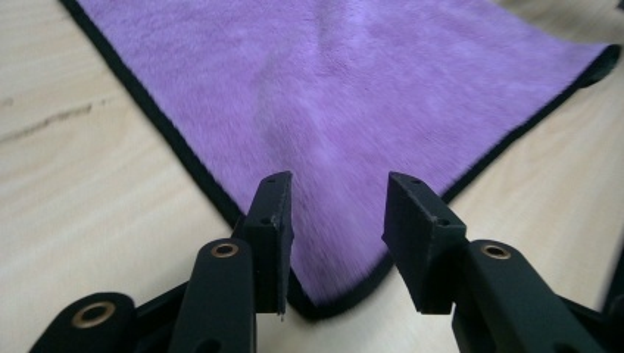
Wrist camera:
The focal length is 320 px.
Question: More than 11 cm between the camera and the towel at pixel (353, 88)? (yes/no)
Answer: yes

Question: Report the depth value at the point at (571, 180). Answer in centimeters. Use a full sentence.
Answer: The point at (571, 180) lies at roughly 21.5 cm from the camera.

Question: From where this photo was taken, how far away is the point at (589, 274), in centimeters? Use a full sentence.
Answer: The estimated depth of the point at (589, 274) from the camera is 17.7 cm.

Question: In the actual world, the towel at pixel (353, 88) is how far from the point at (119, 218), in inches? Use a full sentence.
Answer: The distance of the towel at pixel (353, 88) from the point at (119, 218) is about 6.4 in.

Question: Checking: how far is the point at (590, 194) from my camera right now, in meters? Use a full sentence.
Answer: The range from the camera to the point at (590, 194) is 0.211 m.

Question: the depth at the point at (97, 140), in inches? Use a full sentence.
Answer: The z-distance from the camera to the point at (97, 140) is 6.5 in.

